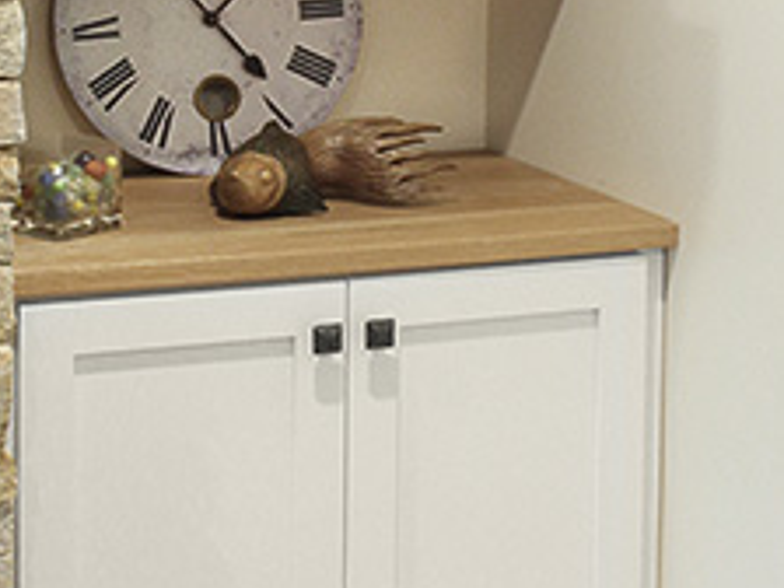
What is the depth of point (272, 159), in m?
2.86
